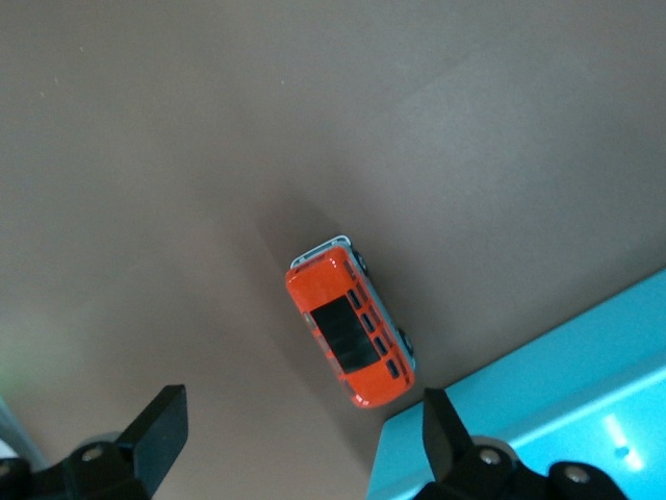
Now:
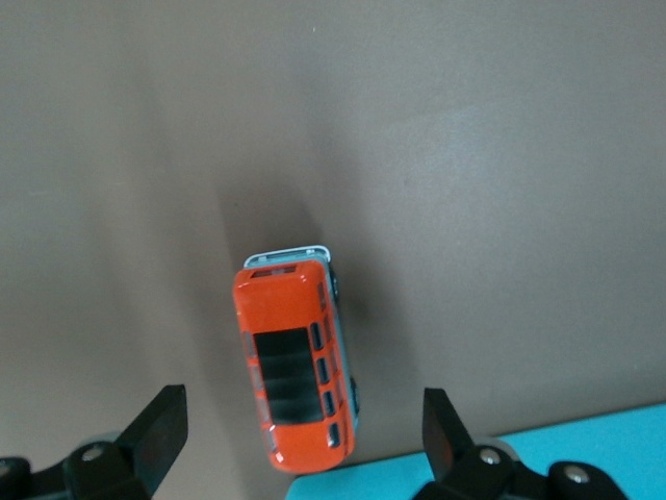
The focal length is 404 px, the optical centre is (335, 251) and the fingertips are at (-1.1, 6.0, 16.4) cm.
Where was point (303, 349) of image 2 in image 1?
[347, 311]
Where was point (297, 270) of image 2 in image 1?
[325, 257]
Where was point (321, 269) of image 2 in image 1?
[343, 251]
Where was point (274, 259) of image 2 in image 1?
[309, 256]
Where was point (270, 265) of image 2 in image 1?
[307, 261]
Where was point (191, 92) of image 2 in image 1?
[214, 158]
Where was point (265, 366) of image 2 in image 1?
[326, 332]
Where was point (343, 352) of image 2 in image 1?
[384, 309]
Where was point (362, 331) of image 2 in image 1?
[396, 290]
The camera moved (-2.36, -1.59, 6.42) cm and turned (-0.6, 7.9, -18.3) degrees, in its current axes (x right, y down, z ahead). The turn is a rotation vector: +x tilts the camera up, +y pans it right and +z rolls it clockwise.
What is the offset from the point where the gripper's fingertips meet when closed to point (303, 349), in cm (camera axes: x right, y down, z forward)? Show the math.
In image 1: (347, 311)
Lens distortion: small
Without the rotation = (347, 311) rotated by (0.6, -7.9, 18.3) degrees = (273, 299)
Shift in y = 299 − 349 = -50 px
Pixels from centre = 299 − 251 = 48 px
Depth = (focal length × move down − pixels from centre × move ahead) / shift = (404 × (-1.59) − 48 × 6.42) / (-50) = (-642.36 − 308.16) / (-50) = -950.52 / (-50) = 19.0 cm
Right of the camera = (x − centre x) × depth / focal length = (303 − 335) × 19.0 / 404 = -1.5 cm
Down from the camera = (y − centre y) × depth / focal length = (349 − 251) × 19.0 / 404 = 4.6 cm
From the fingertips = (right, down, depth) − fingertips = (-1.5, 4.6, 19.0) − (-1.1, 6.0, 16.4) = (-0.4, -1.4, 2.6) cm
Would closing now pinch that exact spot? no
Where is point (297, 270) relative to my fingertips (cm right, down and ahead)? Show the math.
In image 1: (325, 257)
Lens distortion: small
Without the rotation = (325, 257) rotated by (0.6, -7.9, 18.3) degrees = (269, 240)
Shift in y = 240 − 270 = -30 px
Pixels from centre = 240 − 251 = -11 px
Depth = (focal length × move down − pixels from centre × move ahead) / shift = (404 × (-1.59) − (-11) × 6.42) / (-30) = (-642.36 − (-70.62)) / (-30) = -571.74 / (-30) = 19.1 cm
Right of the camera = (x − centre x) × depth / focal length = (297 − 335) × 19.1 / 404 = -1.8 cm
Down from the camera = (y − centre y) × depth / focal length = (270 − 251) × 19.1 / 404 = 0.9 cm
From the fingertips = (right, down, depth) − fingertips = (-1.8, 0.9, 19.1) − (-1.1, 6.0, 16.4) = (-0.7, -5.1, 2.7) cm
Would closing now pinch that exact spot? no
